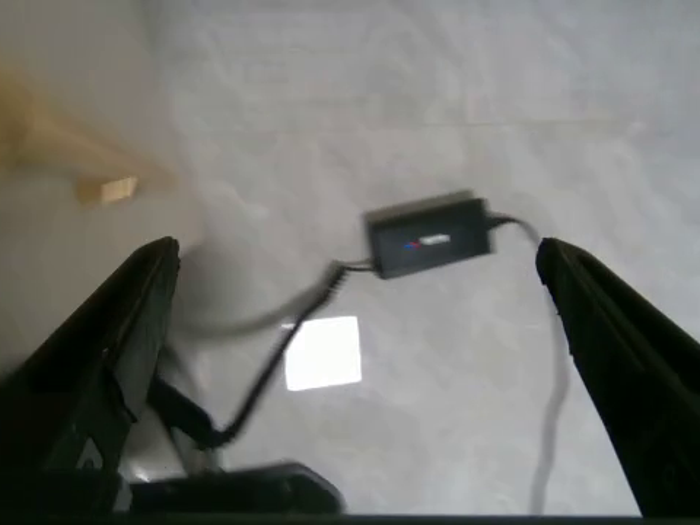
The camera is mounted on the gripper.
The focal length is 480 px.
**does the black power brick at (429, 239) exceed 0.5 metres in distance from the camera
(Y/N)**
Y.

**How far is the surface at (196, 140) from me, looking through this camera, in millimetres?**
~727 millimetres.

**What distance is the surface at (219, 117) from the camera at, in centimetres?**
~73.6 centimetres.

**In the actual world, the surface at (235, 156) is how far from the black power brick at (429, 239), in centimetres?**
~35.4 centimetres.

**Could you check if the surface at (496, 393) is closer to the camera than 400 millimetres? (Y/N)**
N.

